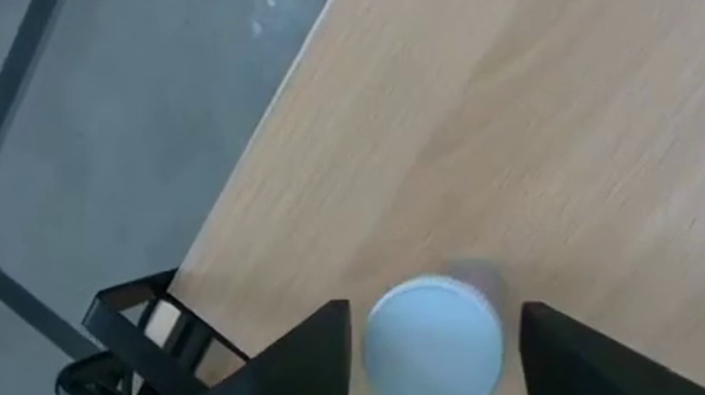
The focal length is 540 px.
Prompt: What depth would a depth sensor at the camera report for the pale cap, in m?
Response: around 0.096 m

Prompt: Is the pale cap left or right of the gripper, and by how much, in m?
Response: left: 0.002 m

